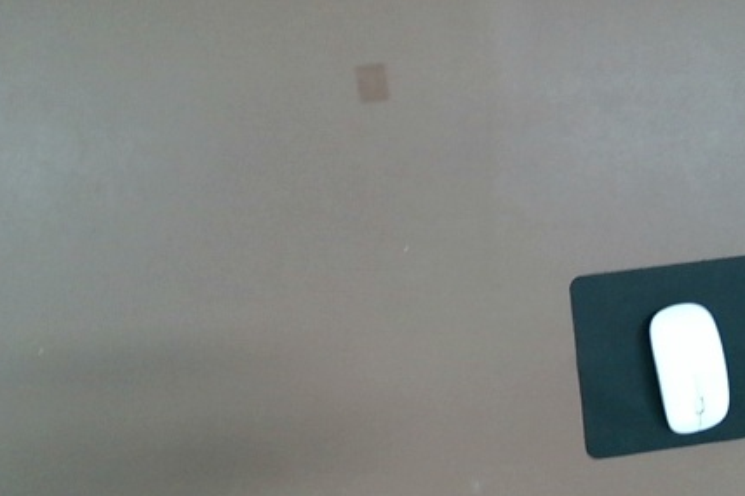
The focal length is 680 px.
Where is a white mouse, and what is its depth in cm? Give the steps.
Position in the image: (688, 350)
Opposite edges: (678, 305), (703, 428)
Size in the image = sqrt((703 - 678)^2 + (428 - 305)^2) = 126 px
True size ≈ 10.8 cm
Distance from the camera = focal length * true size / size in the image = 680 * 10.8 / 126 = 58.3 cm
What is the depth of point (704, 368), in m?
0.569
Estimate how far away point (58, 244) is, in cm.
53.8
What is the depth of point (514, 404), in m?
0.579
